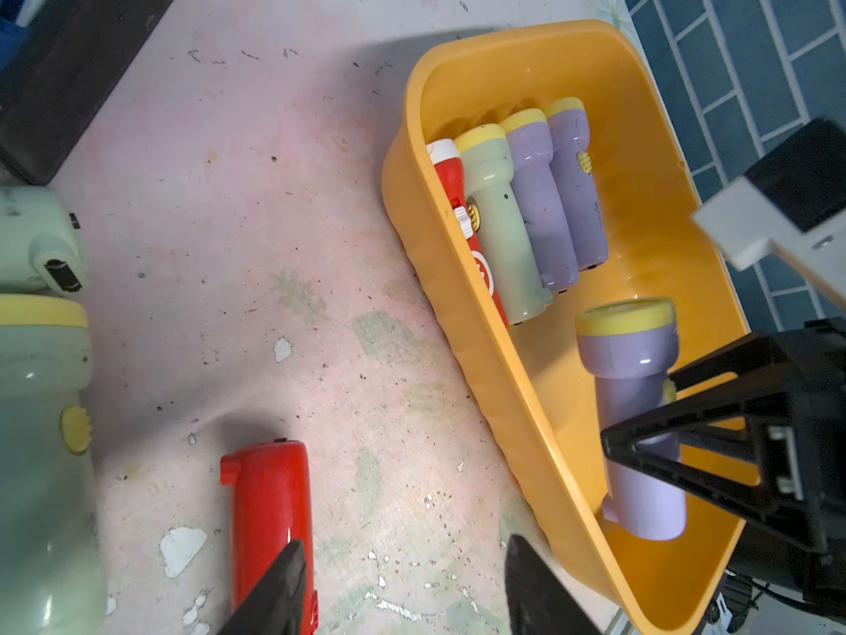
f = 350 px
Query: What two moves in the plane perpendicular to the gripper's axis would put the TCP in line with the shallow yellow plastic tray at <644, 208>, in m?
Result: 0.212 to the right, then 0.042 up
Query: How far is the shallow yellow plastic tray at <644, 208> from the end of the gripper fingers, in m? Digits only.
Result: 0.343
